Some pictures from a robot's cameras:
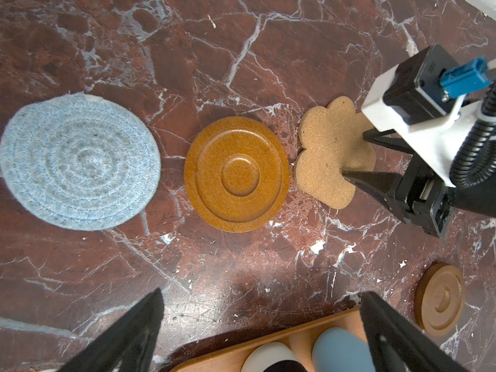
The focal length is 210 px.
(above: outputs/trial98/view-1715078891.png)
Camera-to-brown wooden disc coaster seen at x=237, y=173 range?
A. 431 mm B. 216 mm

B

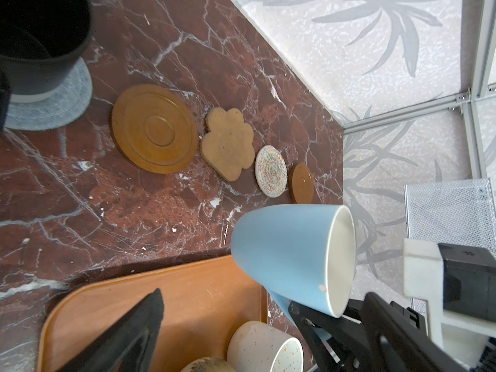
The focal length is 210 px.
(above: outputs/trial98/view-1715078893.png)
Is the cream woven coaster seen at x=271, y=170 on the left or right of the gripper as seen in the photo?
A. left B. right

B

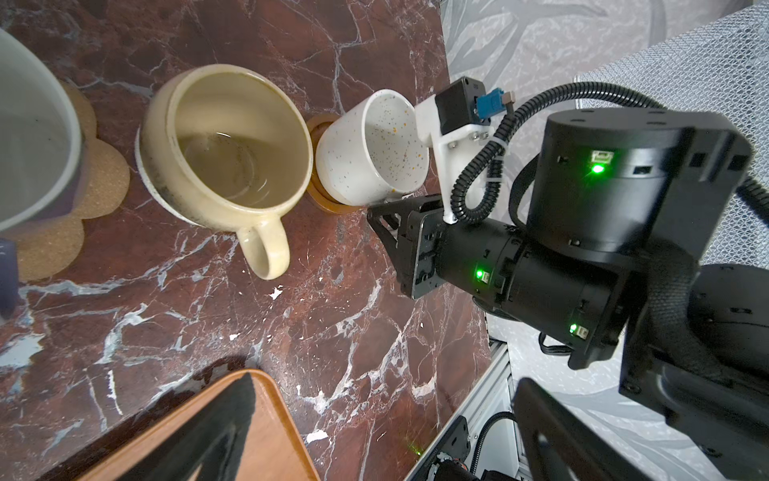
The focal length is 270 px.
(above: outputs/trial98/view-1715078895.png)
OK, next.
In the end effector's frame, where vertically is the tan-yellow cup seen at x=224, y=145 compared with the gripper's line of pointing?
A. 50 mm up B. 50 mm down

A

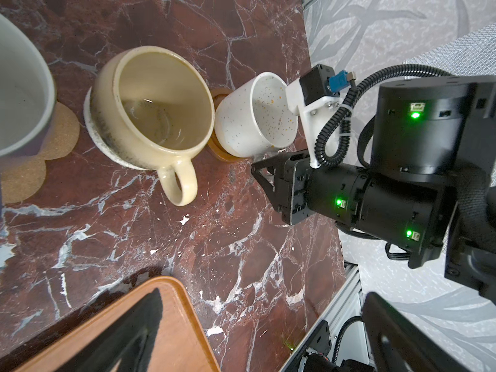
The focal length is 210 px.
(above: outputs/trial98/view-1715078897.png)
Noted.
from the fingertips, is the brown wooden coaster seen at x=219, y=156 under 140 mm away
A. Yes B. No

B

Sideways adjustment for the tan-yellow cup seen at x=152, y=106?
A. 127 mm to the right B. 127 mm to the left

B

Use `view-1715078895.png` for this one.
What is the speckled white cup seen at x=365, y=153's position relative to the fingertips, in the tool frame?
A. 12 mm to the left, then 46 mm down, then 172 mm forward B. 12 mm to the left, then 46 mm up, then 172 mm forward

B

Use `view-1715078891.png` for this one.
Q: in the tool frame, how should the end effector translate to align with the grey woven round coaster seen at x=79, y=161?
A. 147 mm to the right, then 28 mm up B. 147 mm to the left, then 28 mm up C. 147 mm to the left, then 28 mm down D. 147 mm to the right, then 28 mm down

B

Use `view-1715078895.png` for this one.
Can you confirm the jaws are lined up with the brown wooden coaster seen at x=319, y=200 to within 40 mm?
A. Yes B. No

B

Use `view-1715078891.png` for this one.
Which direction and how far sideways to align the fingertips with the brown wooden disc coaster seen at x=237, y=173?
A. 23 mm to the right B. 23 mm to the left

B

